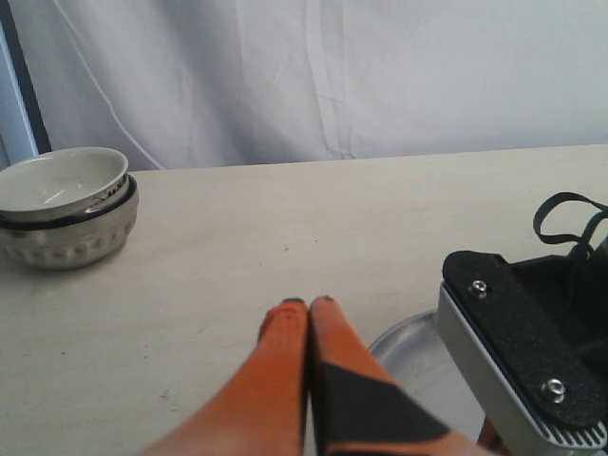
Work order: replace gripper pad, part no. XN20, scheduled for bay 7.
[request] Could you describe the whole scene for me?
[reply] A pale tabletop stretches back to a light, sheet-like backdrop, with stacked bowls at the left. At the right, a black and silver device with visible screws and a dark cable sits over a round grey dish. Blurry orange and black gripper fingers poke up from the bottom edge.
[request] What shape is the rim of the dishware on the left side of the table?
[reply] Round
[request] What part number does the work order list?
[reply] XN20
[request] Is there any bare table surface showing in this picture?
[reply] Yes, quite a lot.
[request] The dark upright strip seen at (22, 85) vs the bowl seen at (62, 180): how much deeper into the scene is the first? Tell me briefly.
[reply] Roughly 18.4 cm farther from the camera.
